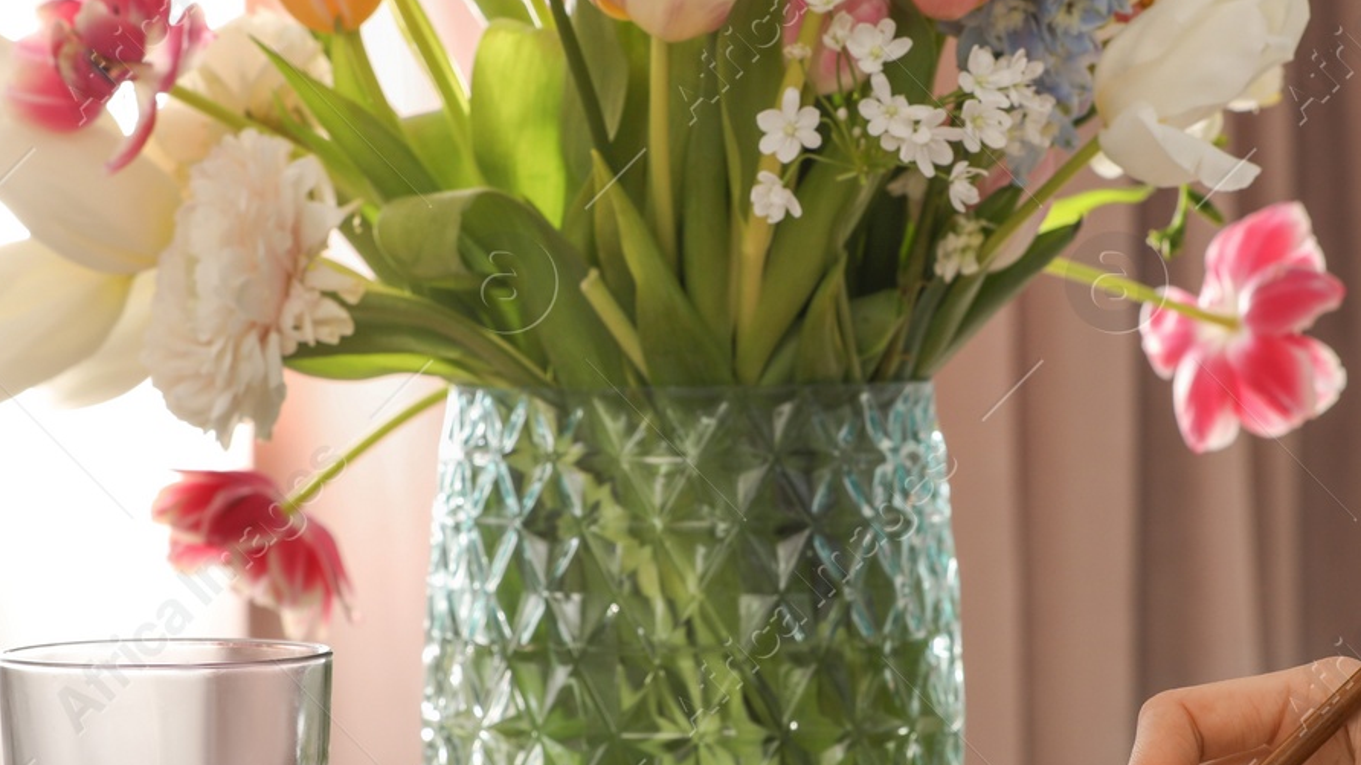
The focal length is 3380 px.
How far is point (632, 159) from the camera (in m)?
0.999
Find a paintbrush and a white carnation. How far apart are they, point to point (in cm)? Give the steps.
Paintbrush: at (1283, 759), depth: about 89.4 cm
White carnation: at (246, 283), depth: about 92.9 cm
Gap across the image: about 30.9 cm
Depth gap = 92.9 - 89.4 = 3.5 cm
Total distance = sqrt(gap across the image^2 + depth gap^2) = sqrt(30.9^2 + 3.5^2) = 31.1 cm
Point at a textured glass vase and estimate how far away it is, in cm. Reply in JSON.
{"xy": [690, 658], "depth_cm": 100.2}
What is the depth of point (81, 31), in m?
0.919
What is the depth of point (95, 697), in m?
0.860
